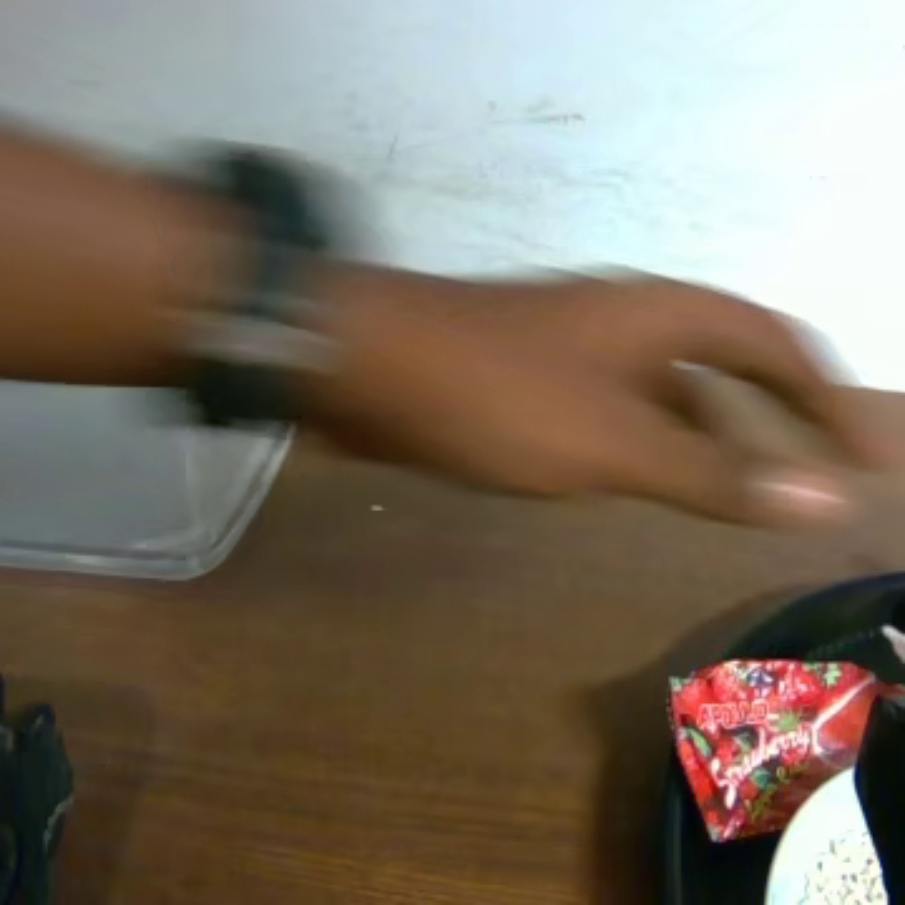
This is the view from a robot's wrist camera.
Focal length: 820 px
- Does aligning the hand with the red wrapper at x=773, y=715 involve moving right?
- Yes.
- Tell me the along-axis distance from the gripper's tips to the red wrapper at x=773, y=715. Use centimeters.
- 15.7 centimeters.
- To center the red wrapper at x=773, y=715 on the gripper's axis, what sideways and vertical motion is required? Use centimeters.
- 11.2 centimeters right, then 14.5 centimeters down.
